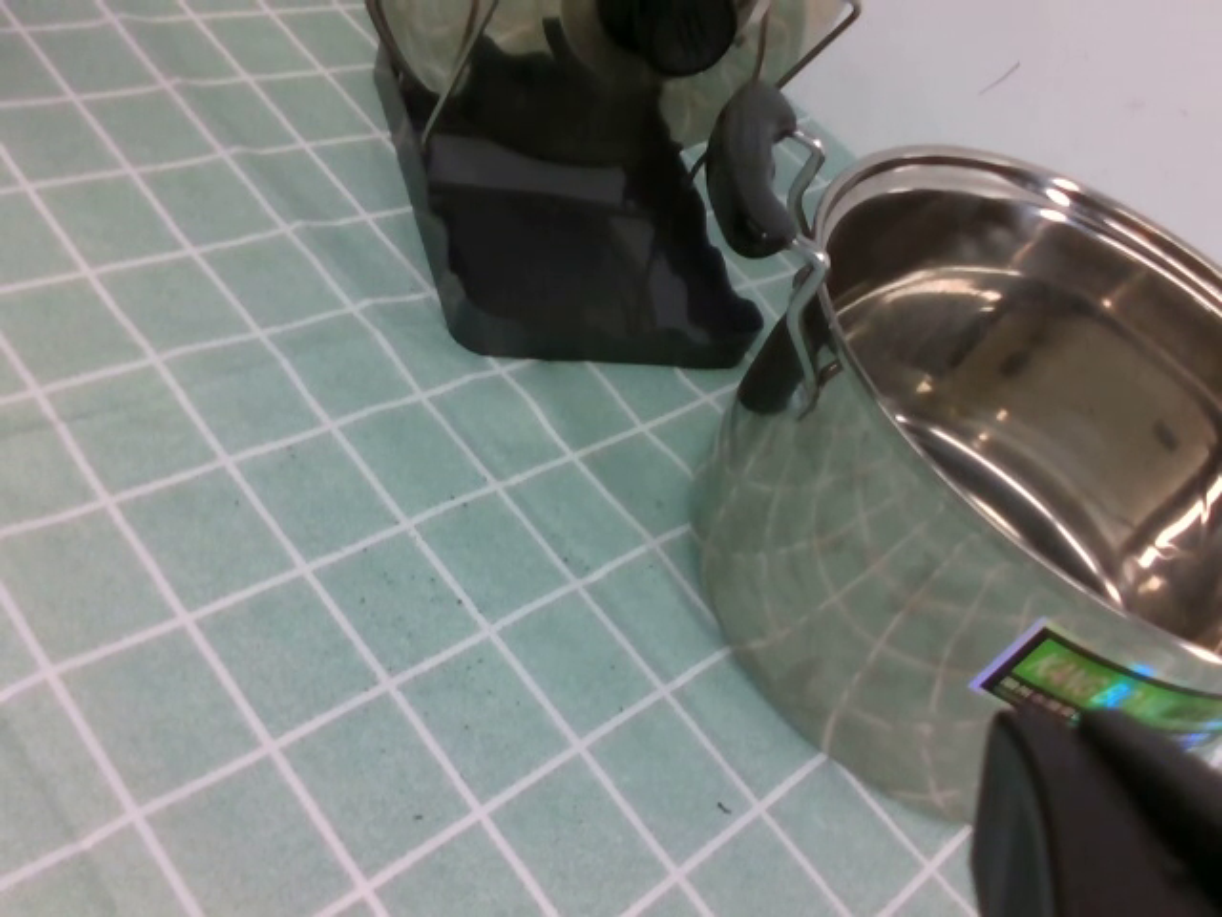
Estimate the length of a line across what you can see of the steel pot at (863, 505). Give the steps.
Actual size ~ 23.7 cm
Edges: (958, 149), (958, 818)
Size in the image = 818 - 149 = 669 px
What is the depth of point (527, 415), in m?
0.443
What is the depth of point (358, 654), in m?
0.356
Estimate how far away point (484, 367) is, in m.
0.452
